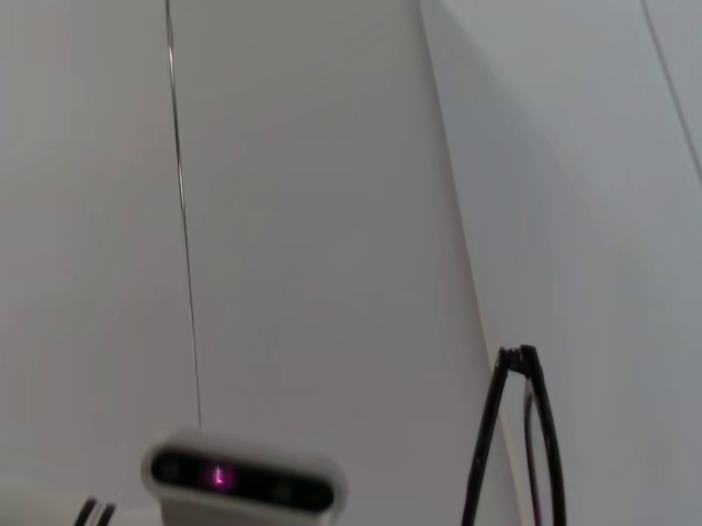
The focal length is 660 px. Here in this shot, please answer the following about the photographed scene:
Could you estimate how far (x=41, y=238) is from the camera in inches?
28.28

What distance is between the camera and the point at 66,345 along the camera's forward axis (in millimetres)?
691

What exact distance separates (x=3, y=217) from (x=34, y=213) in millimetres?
32

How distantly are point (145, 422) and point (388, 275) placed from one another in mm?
309

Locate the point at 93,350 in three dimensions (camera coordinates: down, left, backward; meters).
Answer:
(0.089, 0.276, -0.697)

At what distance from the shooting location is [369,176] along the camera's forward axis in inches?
30.47

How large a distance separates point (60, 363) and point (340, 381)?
0.294 metres

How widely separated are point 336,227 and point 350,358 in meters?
0.152

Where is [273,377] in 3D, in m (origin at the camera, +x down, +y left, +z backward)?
(0.126, 0.095, -0.740)

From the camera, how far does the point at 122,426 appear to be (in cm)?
68.7

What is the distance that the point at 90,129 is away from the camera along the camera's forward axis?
75.0 cm

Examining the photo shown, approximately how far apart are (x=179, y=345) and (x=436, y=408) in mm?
295

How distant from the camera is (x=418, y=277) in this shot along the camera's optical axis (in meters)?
0.781

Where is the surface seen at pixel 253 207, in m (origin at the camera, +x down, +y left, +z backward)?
(-0.065, 0.118, -0.752)

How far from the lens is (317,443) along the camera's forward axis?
73.8 cm

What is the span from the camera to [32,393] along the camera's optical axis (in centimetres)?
67.6

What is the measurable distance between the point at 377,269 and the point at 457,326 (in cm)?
11.4

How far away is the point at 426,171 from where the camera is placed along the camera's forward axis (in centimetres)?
78.2
